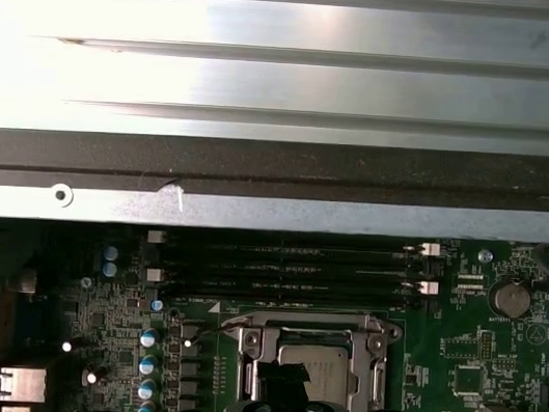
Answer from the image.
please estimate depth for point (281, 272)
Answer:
23.2 cm
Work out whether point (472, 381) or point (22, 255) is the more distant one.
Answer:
point (472, 381)
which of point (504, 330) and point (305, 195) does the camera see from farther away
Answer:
point (504, 330)
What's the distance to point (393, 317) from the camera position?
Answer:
23.7 cm
